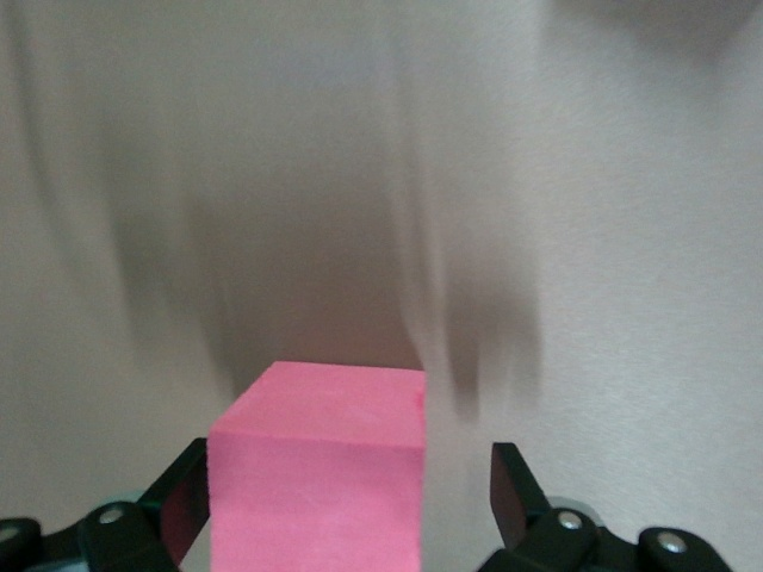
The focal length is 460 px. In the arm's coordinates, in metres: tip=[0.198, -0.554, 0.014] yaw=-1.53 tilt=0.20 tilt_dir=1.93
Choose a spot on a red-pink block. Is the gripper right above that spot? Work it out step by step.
Red-pink block: pixel (320, 477)
Spot straight below the gripper: (356, 465)
Offset right in the picture: about 0.002 m
Offset up in the picture: about 0.020 m (measured in the arm's xy plane; from this camera angle, the point appears below the landing spot)
Picture right, in the arm's axes = (cos(yaw), sin(yaw)) = (cos(-1.53), sin(-1.53)) = (0.041, -0.999)
Picture up, in the arm's axes = (-sin(yaw), cos(yaw)) = (0.999, 0.041)
Move = offset right * picture right + offset up * picture up = 0.002 * (0.041, -0.999) + 0.020 * (0.999, 0.041) = (0.020, -0.001) m
Target = tip + move = (0.198, -0.554) + (0.020, -0.001) = (0.218, -0.555) m
Distance to move = sqrt(0.020^2 + (-0.001)^2) = 0.02002 m
Lined up (within 0.02 m)? 0.02002 >= 0.02, so no
